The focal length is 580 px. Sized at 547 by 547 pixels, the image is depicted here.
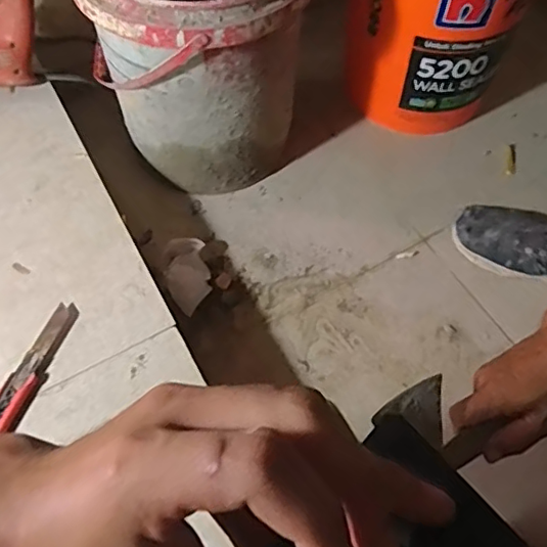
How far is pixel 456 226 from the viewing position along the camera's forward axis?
870mm

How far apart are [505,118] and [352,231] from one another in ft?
1.245

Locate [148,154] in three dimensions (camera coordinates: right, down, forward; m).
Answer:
(-0.196, -0.189, 0.906)

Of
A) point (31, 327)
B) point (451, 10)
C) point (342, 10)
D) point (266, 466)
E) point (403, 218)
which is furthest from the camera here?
point (342, 10)

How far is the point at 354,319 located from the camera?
32.95 inches

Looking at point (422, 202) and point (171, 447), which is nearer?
point (171, 447)

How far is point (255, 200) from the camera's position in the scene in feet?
3.064

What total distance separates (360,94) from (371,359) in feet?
1.621

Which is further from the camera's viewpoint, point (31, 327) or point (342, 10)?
point (342, 10)

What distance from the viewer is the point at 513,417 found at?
544 mm

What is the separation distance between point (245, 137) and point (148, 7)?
0.832 ft

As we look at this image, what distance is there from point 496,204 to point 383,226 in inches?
7.58

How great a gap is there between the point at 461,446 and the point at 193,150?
0.527 meters

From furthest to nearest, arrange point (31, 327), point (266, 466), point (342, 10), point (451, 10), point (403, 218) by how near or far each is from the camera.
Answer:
point (342, 10) > point (403, 218) > point (451, 10) > point (31, 327) > point (266, 466)

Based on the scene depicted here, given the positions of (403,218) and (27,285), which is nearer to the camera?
(27,285)

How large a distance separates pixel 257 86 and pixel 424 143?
1.163 ft

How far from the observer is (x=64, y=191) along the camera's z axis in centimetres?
78.6

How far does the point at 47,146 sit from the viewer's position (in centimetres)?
82.6

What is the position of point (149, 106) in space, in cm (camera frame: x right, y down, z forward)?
(-17.1, -23.1, 78.7)

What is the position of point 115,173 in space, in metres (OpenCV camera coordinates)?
(-0.279, -0.179, 1.017)

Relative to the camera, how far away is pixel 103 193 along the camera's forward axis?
787 millimetres

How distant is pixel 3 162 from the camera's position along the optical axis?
80.5 centimetres

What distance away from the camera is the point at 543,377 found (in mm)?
541
